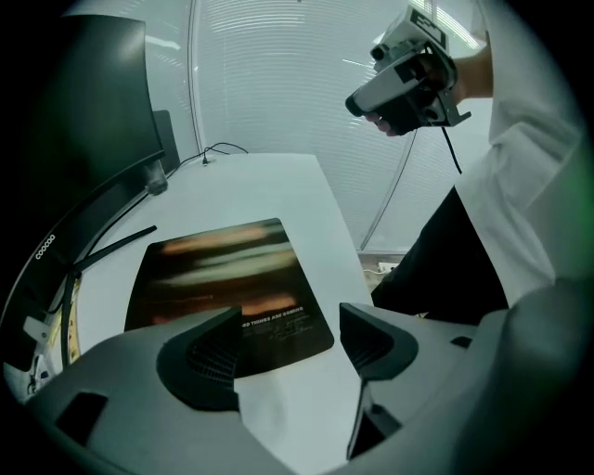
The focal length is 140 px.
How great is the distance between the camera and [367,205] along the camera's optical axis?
88.7 centimetres

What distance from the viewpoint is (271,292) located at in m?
0.147

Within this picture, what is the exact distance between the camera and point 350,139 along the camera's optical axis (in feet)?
1.997

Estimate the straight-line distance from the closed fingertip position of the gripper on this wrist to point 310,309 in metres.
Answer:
0.035

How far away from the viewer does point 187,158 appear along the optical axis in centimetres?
51.3

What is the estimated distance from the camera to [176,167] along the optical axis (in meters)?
0.428

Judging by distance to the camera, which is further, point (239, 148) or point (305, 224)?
point (239, 148)

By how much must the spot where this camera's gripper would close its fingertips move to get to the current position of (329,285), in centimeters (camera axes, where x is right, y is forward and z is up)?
(3.1, 4.8, -0.3)

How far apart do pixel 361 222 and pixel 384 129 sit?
3.034 ft

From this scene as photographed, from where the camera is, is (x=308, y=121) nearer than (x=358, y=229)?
Yes

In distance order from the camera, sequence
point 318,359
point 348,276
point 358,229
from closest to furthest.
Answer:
1. point 318,359
2. point 348,276
3. point 358,229

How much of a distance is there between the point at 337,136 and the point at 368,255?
103.2cm

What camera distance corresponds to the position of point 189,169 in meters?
0.447

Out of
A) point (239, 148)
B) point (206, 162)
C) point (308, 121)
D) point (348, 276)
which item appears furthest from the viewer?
point (239, 148)

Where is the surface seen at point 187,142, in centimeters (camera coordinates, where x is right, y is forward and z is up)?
(-51.8, 49.2, 45.9)

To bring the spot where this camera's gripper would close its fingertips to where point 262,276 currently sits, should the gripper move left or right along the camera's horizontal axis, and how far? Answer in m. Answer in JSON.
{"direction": "left", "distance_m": 0.048}

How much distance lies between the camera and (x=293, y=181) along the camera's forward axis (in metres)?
0.366

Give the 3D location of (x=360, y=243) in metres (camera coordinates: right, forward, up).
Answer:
(0.554, 1.142, -0.048)

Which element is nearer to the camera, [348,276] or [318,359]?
[318,359]

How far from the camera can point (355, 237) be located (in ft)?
3.576

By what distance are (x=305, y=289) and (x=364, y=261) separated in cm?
124.2

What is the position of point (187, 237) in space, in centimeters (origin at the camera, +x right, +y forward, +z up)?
(-17.5, 19.4, 0.2)

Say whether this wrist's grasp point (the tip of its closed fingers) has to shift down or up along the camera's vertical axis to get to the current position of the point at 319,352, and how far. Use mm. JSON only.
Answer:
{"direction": "down", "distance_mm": 52}

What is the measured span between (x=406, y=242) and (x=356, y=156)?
97.2 centimetres

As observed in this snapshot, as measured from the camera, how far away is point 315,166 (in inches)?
19.02

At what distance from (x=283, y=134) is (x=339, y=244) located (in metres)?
0.665

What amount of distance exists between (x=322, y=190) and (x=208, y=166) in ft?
1.520
